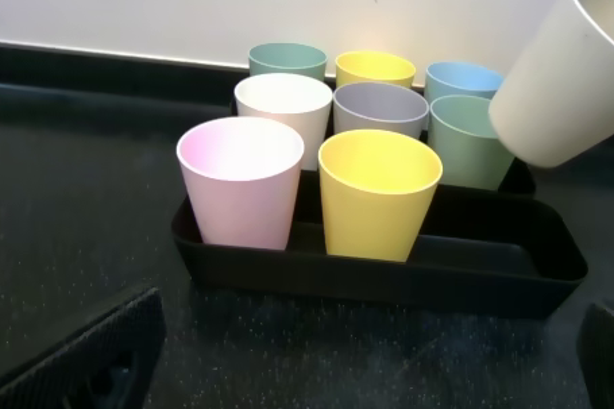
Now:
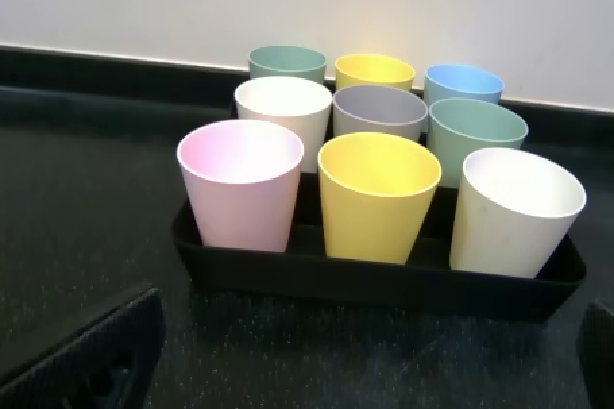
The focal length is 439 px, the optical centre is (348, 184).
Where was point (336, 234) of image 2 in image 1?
[337, 231]
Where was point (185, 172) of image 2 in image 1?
[185, 169]
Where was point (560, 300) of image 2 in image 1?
[562, 298]
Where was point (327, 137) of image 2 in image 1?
[327, 134]
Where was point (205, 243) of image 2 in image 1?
[205, 241]
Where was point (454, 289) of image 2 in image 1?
[455, 287]
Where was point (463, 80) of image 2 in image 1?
[464, 77]
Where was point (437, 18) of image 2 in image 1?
[438, 15]
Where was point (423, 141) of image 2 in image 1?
[423, 138]
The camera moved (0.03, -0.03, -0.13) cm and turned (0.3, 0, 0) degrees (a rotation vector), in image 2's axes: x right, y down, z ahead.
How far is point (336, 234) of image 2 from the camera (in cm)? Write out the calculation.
Match in image 1: (337, 231)
Lens distortion: small
Without the rotation = (337, 231) rotated by (-0.3, 0, 0) degrees = (337, 233)
Disparity in x = 337 - 336 = 1 px, too small to triangulate
Depth ~ 27.3 cm
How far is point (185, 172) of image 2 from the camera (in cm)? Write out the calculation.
Match in image 1: (185, 169)
Lens distortion: small
Without the rotation = (185, 169) rotated by (-0.3, 0, 0) degrees = (185, 171)
Disparity in y = 171 - 172 = -1 px, too small to triangulate
Depth ~ 24.8 cm
